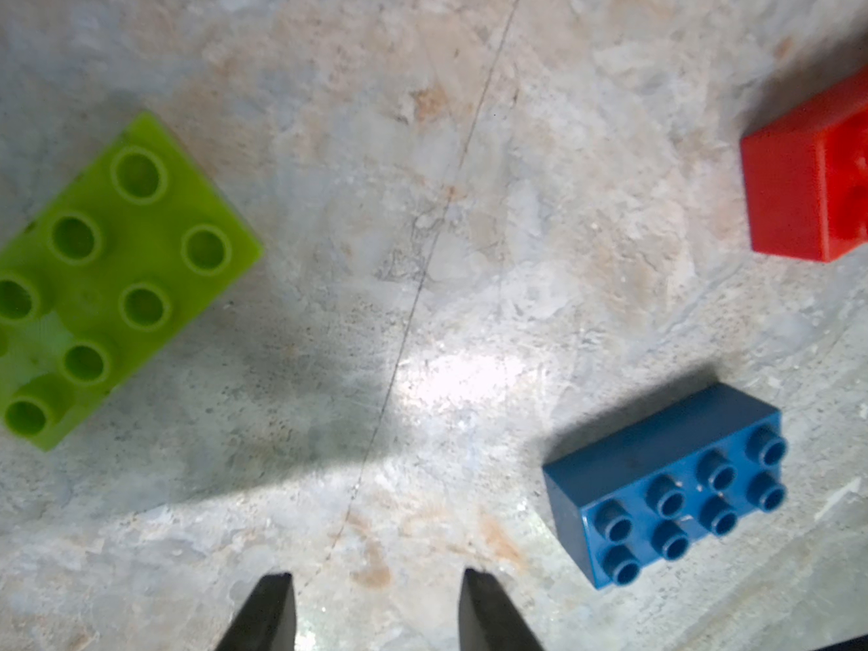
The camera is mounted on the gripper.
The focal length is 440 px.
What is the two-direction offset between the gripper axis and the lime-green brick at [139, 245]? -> 1.8 in left, then 2.6 in up
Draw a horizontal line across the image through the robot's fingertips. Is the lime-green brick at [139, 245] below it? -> no
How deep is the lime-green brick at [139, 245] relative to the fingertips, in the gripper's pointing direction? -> 0.8 in
